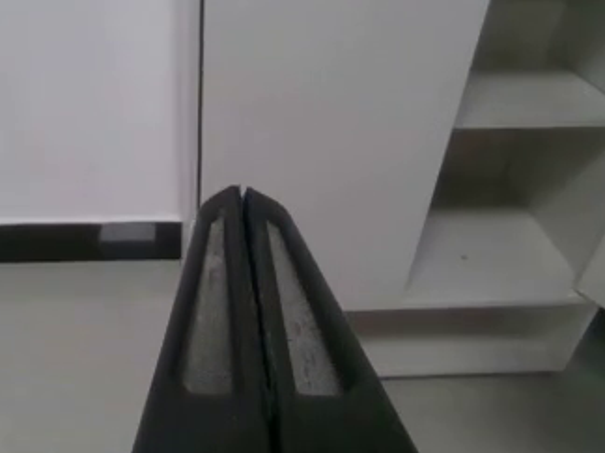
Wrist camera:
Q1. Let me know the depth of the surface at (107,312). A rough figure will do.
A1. That's 72 cm.

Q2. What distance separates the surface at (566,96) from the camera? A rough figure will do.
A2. Roughly 68 cm.

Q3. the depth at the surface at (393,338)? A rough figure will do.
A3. It's 75 cm away.

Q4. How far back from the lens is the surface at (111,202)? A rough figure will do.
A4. Depth: 75 cm.

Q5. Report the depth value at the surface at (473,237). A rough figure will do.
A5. 76 cm, roughly.

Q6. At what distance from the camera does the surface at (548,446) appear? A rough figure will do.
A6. Somewhere near 72 cm.

